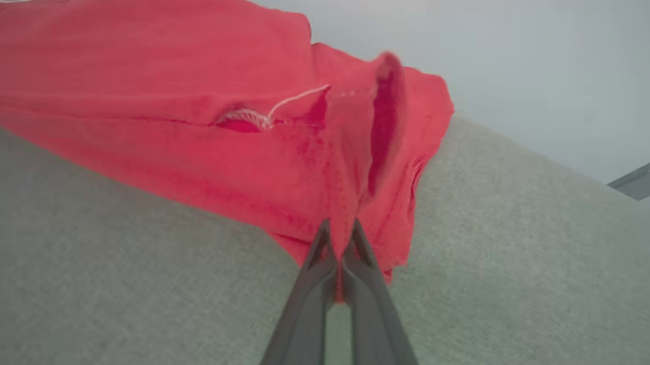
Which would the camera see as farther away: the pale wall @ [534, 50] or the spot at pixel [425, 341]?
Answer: My answer is the pale wall @ [534, 50].
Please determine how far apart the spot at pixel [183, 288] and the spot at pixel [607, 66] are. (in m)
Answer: My estimate is 0.453 m.
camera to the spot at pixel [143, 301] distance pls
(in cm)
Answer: Its depth is about 15.4 cm.
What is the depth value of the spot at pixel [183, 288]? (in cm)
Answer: That's 15.8 cm.
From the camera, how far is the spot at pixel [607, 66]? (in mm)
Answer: Depth: 278 mm.
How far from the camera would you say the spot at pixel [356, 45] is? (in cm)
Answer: I'd say 39.1 cm.
